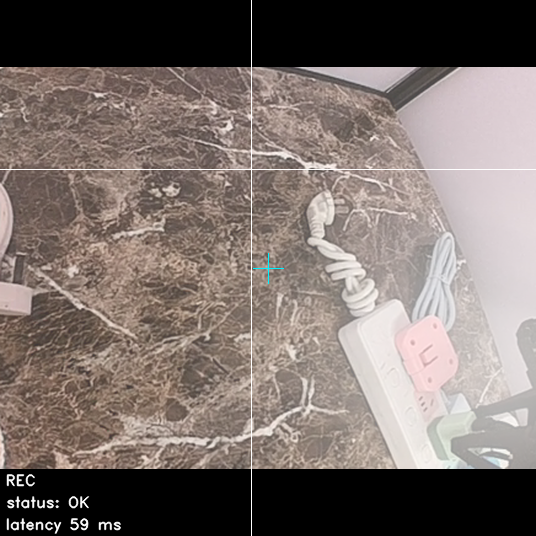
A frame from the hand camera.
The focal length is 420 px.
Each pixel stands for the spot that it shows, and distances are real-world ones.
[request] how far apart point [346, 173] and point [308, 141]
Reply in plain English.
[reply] Roughly 6.0 centimeters.
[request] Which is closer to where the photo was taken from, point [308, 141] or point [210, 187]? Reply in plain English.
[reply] Point [210, 187], by the look of it.
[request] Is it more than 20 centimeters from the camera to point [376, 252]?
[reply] Yes.
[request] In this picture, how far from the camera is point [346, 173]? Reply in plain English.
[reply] I'd estimate 48.6 centimeters.
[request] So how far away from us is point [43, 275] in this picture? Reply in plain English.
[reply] Close to 24.9 centimeters.
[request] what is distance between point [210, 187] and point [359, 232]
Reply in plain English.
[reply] approx 18.2 centimeters
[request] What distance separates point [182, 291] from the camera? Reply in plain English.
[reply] About 30.6 centimeters from the camera.
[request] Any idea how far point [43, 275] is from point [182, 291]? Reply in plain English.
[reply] roughly 10.2 centimeters
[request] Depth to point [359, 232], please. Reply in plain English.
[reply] Estimated at 45.8 centimeters.
